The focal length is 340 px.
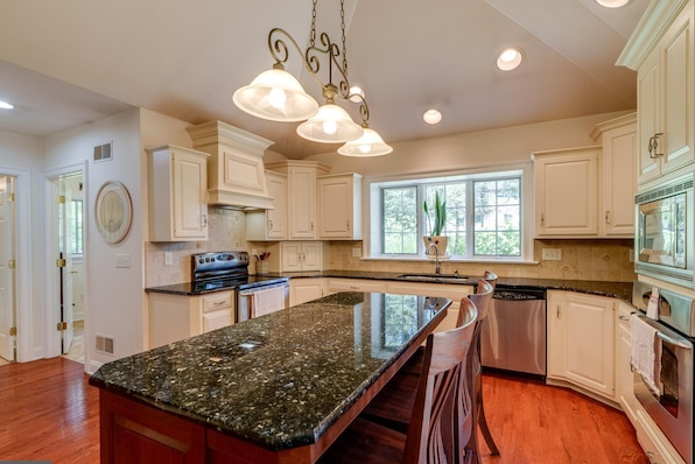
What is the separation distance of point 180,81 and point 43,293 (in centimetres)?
281

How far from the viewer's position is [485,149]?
12.0 ft

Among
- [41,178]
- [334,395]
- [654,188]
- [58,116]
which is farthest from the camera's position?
[41,178]

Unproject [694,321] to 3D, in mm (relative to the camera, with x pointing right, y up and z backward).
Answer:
(1449, -374, -1419)

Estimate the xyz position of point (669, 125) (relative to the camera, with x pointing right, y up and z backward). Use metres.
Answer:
(1.58, 0.52, -1.68)

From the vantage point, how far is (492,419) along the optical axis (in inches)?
94.1

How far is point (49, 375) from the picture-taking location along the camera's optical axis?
3149 millimetres

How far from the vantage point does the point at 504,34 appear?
8.87 ft

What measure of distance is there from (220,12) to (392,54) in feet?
4.67

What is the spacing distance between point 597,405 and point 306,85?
3799 millimetres

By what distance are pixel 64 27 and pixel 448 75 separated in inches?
113

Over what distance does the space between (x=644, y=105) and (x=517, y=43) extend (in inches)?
45.1

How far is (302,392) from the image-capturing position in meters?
0.85

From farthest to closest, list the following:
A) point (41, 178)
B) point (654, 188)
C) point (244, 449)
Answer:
point (41, 178) → point (654, 188) → point (244, 449)

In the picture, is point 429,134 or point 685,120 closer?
point 685,120

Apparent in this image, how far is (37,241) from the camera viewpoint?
3.57 metres

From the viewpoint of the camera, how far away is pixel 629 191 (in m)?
2.72

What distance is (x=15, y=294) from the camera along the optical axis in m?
3.53

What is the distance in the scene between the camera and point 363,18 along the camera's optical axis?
2.82 meters

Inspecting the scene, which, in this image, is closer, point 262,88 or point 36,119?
point 262,88

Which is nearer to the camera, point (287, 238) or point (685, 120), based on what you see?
point (685, 120)

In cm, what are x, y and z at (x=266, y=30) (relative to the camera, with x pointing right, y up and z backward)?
(-68, 167, -284)

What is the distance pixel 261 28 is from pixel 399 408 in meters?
2.93
